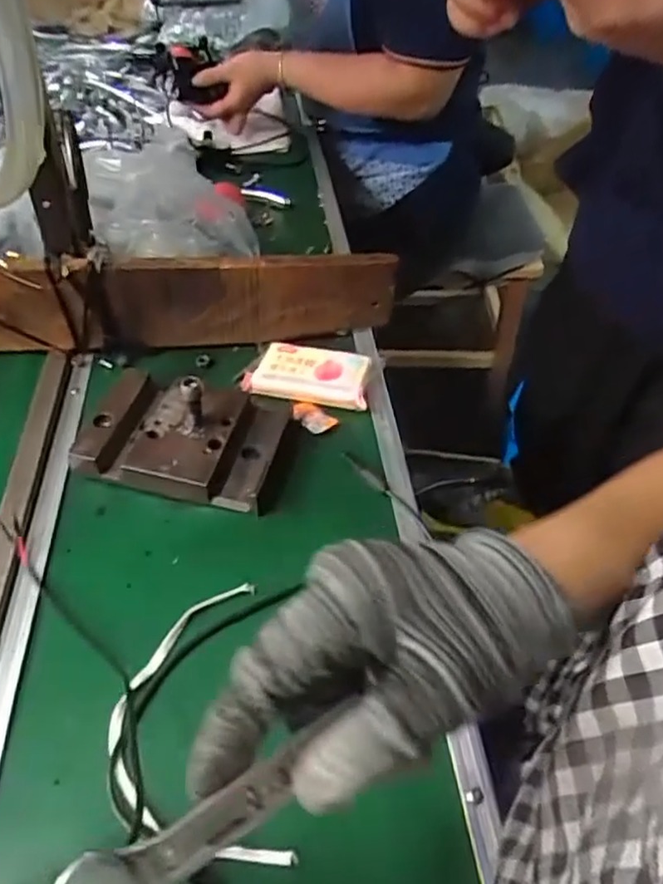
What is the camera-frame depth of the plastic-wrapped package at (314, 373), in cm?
57.4
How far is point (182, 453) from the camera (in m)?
0.48
